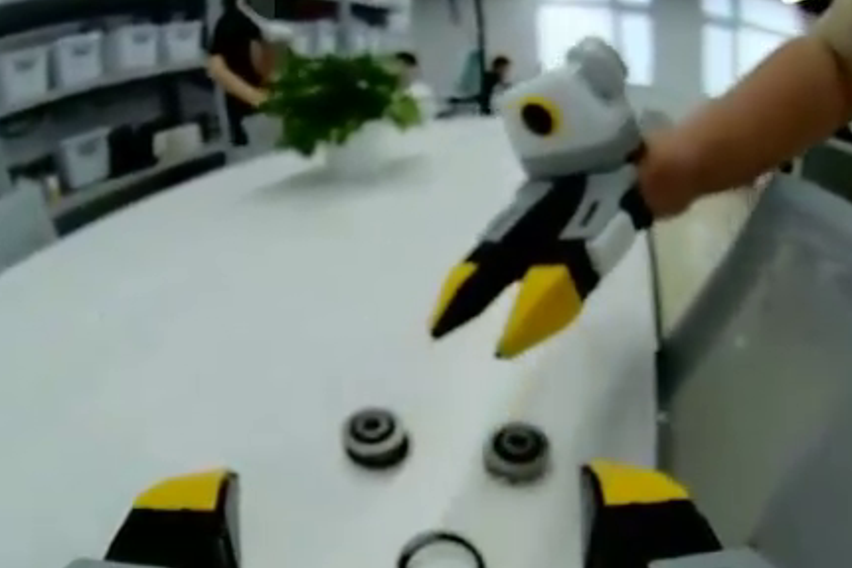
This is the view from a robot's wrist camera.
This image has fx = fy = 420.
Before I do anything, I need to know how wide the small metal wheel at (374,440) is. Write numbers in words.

Four centimetres.

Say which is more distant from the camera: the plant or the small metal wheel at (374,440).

The plant.

